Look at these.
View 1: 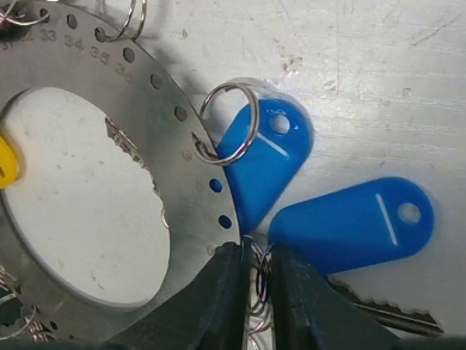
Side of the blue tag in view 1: right.
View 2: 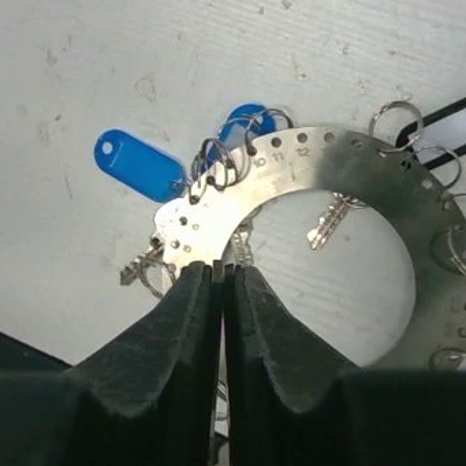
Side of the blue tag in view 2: left.
